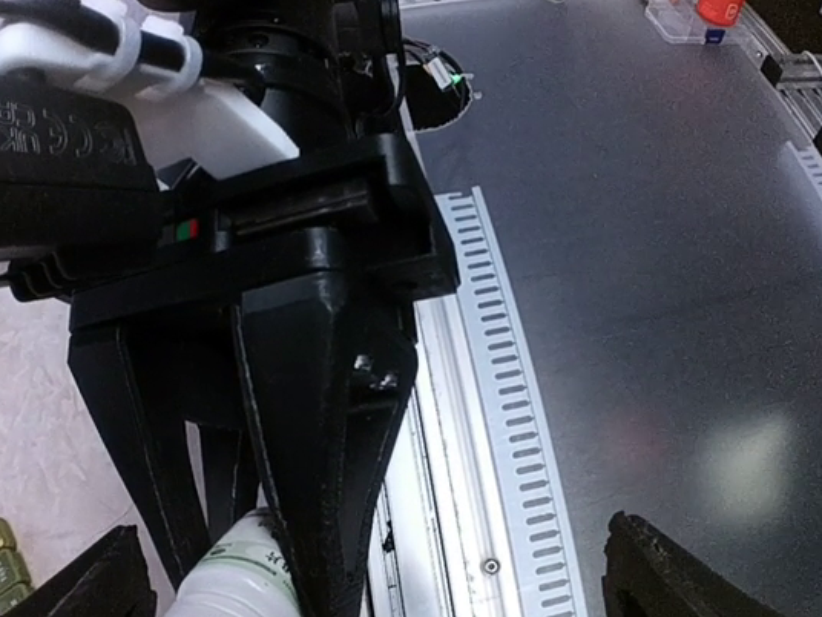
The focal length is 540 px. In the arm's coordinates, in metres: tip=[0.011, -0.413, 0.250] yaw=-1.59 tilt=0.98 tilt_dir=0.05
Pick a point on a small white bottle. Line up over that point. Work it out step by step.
Small white bottle: at (236, 610)
Spot straight below the gripper: (419, 567)
Offset right in the picture ≈ -0.024 m
Offset up in the picture ≈ -0.010 m
Picture right, in the arm's axes = (cos(yaw), sin(yaw)) = (cos(-1.59), sin(-1.59)) = (-0.019, -1.000)
Picture up, in the arm's axes = (-sin(yaw), cos(yaw)) = (1.000, -0.019)
Move = offset right * picture right + offset up * picture up = -0.024 * (-0.019, -1.000) + (-0.010) * (1.000, -0.019) = (-0.010, 0.024) m
Target = tip + move = (0.011, -0.413) + (-0.010, 0.024) = (0.001, -0.389) m
Length of the move = sqrt((-0.010)^2 + 0.024^2) = 0.026 m
Lined up before moving (within 0.02 m)? 0.026 >= 0.02, so no
